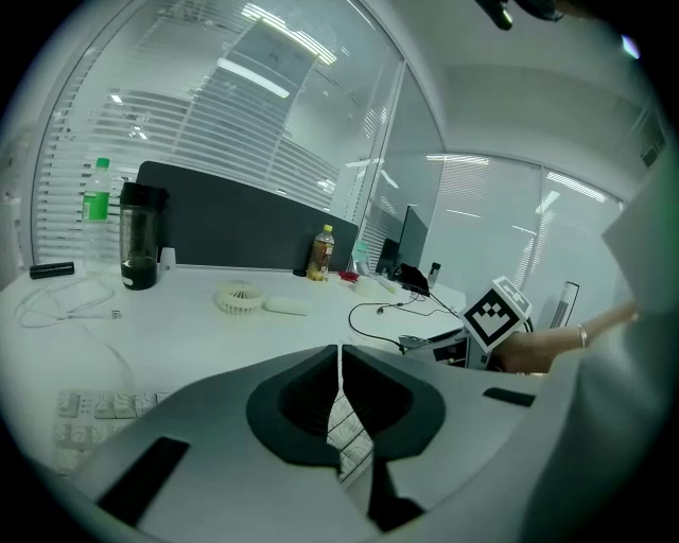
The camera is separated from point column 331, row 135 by 55.5 centimeters.
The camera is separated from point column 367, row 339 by 30.5 centimeters.
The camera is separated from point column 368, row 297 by 56.4 centimeters.
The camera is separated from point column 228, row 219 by 37.2 centimeters.
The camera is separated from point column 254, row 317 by 26.7 centimeters.
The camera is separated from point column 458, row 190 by 151.7 centimeters.
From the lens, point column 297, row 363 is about 7.2 centimeters away.
